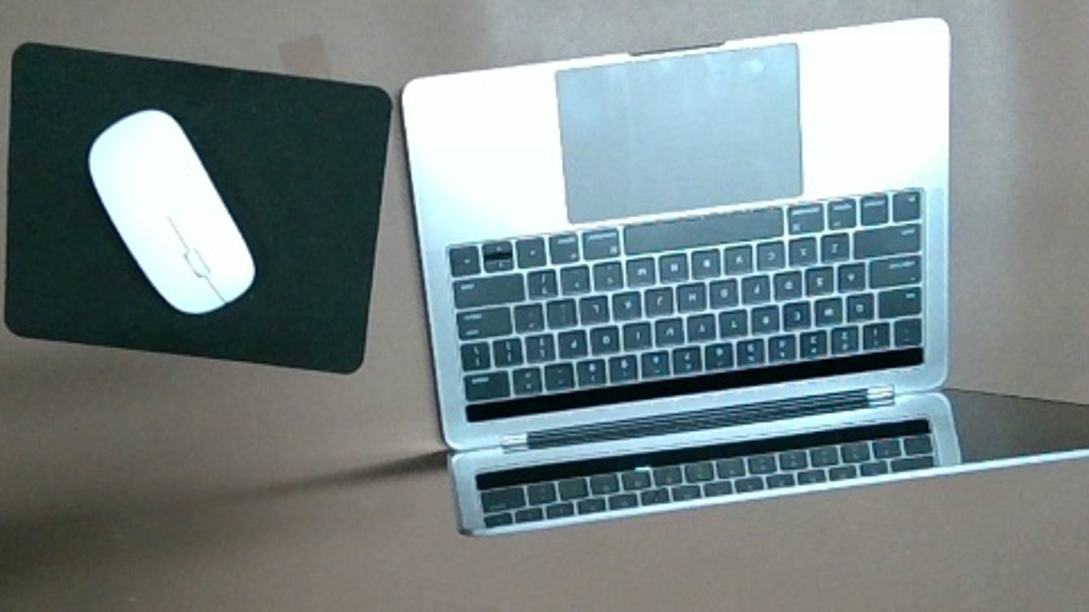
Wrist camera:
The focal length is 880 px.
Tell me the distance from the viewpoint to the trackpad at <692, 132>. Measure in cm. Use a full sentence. The depth of the trackpad at <692, 132> is 48.5 cm.
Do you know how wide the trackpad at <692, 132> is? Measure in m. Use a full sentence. A gripper closing on the trackpad at <692, 132> needs an opening of about 0.082 m.
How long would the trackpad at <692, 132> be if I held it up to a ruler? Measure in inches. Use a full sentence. The true length of the trackpad at <692, 132>, not its pixel size, is 5.2 in.
